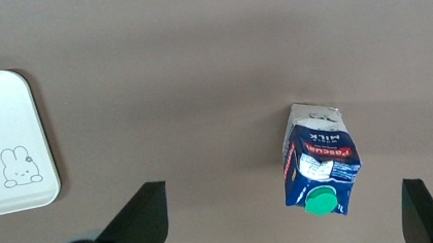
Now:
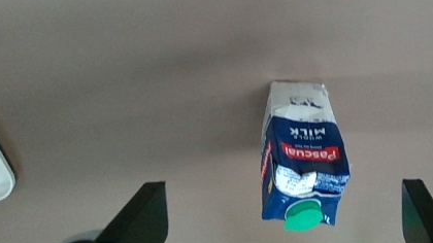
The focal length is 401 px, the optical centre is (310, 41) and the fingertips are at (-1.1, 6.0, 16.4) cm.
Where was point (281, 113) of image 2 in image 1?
[302, 123]
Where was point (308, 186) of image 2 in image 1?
[326, 173]
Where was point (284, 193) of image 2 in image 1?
[306, 177]
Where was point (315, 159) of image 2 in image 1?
[332, 155]
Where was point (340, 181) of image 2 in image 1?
[353, 169]
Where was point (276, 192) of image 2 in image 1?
[300, 177]
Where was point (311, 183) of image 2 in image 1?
[329, 170]
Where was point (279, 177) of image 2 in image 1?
[302, 163]
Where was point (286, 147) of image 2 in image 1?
[307, 145]
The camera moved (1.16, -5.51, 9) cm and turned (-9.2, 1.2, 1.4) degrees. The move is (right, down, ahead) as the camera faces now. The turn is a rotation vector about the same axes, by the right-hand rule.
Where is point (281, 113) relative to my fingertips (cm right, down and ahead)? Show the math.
Match in image 1: (302, 123)
Lens distortion: small
Without the rotation = (302, 123) rotated by (9.2, -1.2, -1.4) degrees = (295, 58)
Disparity in y = 58 - 113 = -55 px
Pixels from centre = 58 - 41 = 17 px
Depth = (focal length * move down - pixels from centre * move ahead) / disparity = (401 * (-5.51) - 17 * 9) / (-55) = (-2209.51 - 153) / (-55) = -2362.51 / (-55) = 43.0 cm
Right of the camera = (x - centre x) * depth / focal length = (281 - 310) * 43.0 / 401 = -3.1 cm
Down from the camera = (y - centre y) * depth / focal length = (113 - 41) * 43.0 / 401 = 7.7 cm
From the fingertips = (right, down, depth) - fingertips = (-3.1, 7.7, 43.0) - (-1.1, 6.0, 16.4) = (-2.0, 1.7, 26.6) cm
Between the fingers? no
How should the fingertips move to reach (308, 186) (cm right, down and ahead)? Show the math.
Match in image 1: (326, 173)
Lens distortion: small
Without the rotation = (326, 173) rotated by (9.2, -1.2, -1.4) degrees = (319, 104)
Disparity in y = 104 - 186 = -82 px
Pixels from centre = 104 - 41 = 63 px
Depth = (focal length * move down - pixels from centre * move ahead) / disparity = (401 * (-5.51) - 63 * 9) / (-82) = (-2209.51 - 567) / (-82) = -2776.51 / (-82) = 33.9 cm
Right of the camera = (x - centre x) * depth / focal length = (308 - 310) * 33.9 / 401 = -0.2 cm
Down from the camera = (y - centre y) * depth / focal length = (186 - 41) * 33.9 / 401 = 12.3 cm
From the fingertips = (right, down, depth) - fingertips = (-0.2, 12.3, 33.9) - (-1.1, 6.0, 16.4) = (0.9, 6.3, 17.5) cm
Between the fingers? no
